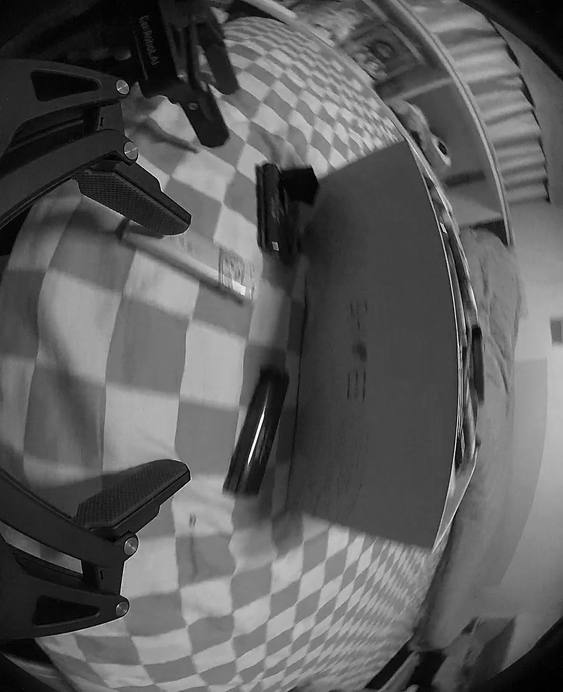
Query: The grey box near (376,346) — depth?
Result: 15.1 cm
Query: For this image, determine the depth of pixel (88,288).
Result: 9.4 cm
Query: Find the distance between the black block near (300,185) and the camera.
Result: 18.5 cm
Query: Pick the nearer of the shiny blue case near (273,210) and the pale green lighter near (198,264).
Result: the pale green lighter
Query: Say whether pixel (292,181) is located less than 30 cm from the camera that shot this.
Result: yes
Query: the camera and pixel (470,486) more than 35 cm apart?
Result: yes
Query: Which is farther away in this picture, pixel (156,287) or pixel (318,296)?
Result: pixel (318,296)
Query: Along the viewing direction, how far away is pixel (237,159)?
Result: 15.9 cm
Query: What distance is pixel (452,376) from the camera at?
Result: 11.2 cm
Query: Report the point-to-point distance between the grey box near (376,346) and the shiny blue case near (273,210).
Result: 11.4 cm
